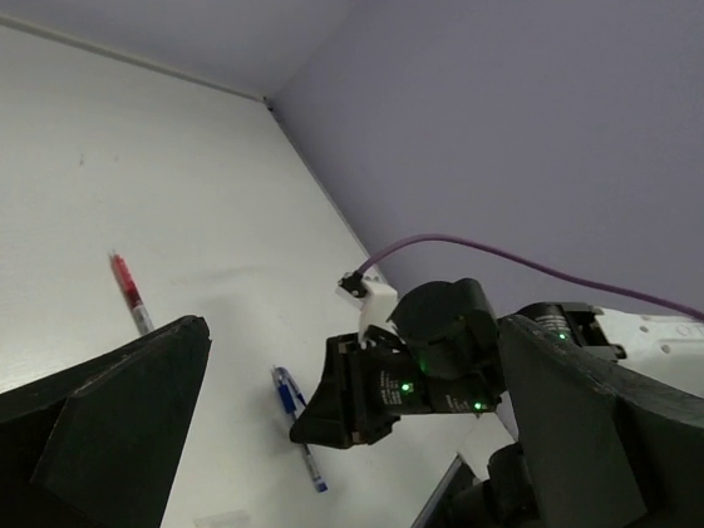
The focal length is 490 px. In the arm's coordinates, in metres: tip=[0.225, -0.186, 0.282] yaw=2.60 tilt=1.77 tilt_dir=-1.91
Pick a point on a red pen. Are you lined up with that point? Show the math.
Red pen: at (123, 276)
Where the gripper would land if it went straight down: below the image
Error right in the image ≈ -0.045 m
Error up in the image ≈ 0.249 m
Image right, in the arm's axes = (cos(yaw), sin(yaw)) = (cos(2.60), sin(2.60)) = (-0.857, 0.516)
Image up, in the arm's axes = (-sin(yaw), cos(yaw)) = (-0.516, -0.857)
Move = error right · image right + error up · image up = -0.045 · (-0.857, 0.516) + 0.249 · (-0.516, -0.857) = (-0.090, -0.237) m
Goal = tip + move = (0.225, -0.186) + (-0.090, -0.237) = (0.135, -0.423) m
Distance to move = √((-0.090)² + (-0.237)²) = 0.254 m
Lined up (within 0.02 m)? 0.254 ≥ 0.02, so no
